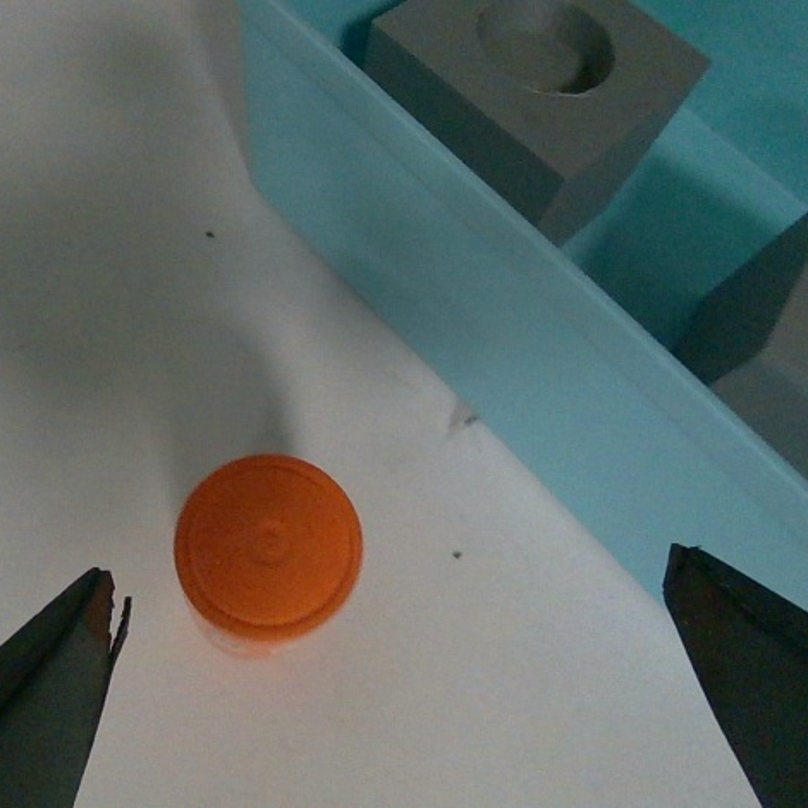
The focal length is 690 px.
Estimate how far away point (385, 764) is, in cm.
22.1
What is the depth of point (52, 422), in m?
0.250
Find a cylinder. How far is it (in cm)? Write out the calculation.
Location: (269, 550)
Edge pixels: (226, 464), (309, 630)
Span in pixels = sqrt((309 - 226)^2 + (630 - 464)^2) = 186 px
True span: about 4.4 cm
Distance from the camera = focal length * true span / span in pixels = 690 * 4.4 / 186 = 16.3 cm
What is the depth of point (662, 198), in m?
0.324
